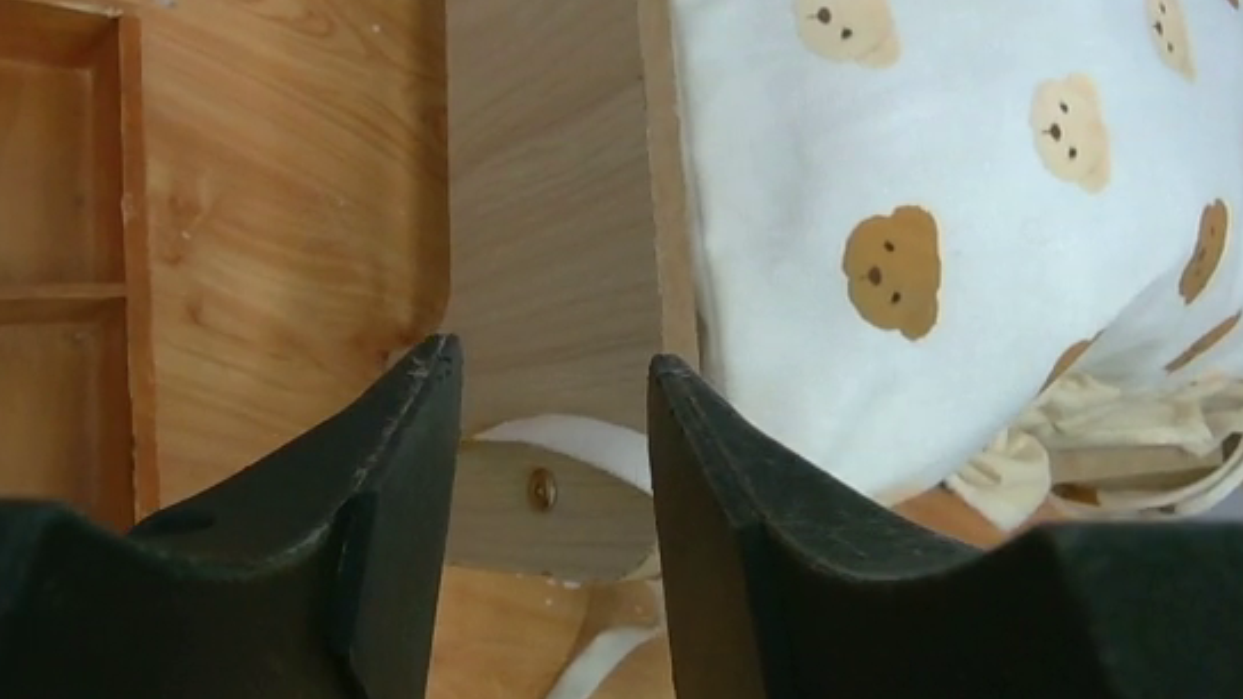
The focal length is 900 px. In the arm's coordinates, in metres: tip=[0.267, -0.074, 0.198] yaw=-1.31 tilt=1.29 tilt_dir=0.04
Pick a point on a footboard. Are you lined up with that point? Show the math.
Footboard: pixel (533, 44)
Where the gripper would land if lowered vertically: (206, 462)
Gap right in the image ≈ 0.051 m
Gap up in the image ≈ 0.127 m
Image right, in the arm's axes = (cos(yaw), sin(yaw)) = (cos(-1.31), sin(-1.31)) = (0.258, -0.966)
Image up, in the arm's axes = (-sin(yaw), cos(yaw)) = (0.966, 0.258)
Move = gap right · image right + gap up · image up = 0.051 · (0.258, -0.966) + 0.127 · (0.966, 0.258) = (0.136, -0.016) m
Goal = tip + move = (0.267, -0.074) + (0.136, -0.016) = (0.403, -0.090) m
Length of the move = √(0.136² + (-0.016)²) = 0.137 m
Lined up (within 0.02 m)? 0.137 ≥ 0.02, so no
